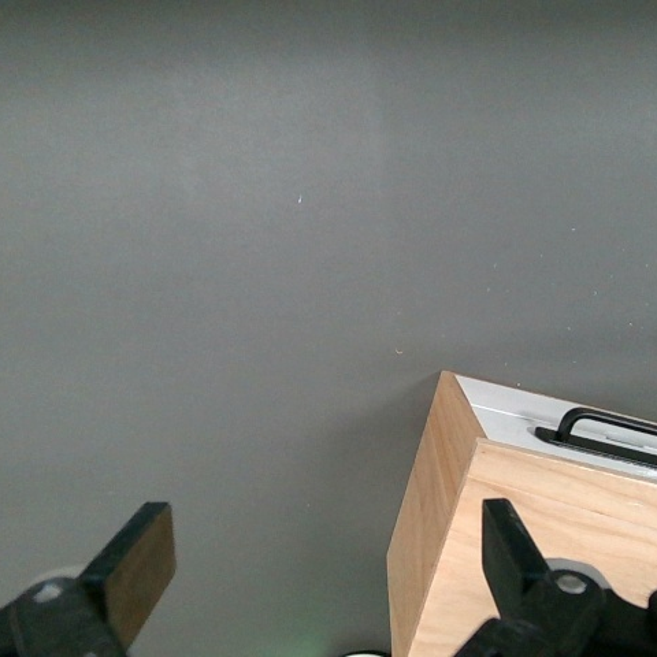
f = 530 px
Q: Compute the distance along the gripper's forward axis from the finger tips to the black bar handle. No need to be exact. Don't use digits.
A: thirty centimetres
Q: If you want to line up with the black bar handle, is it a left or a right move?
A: right
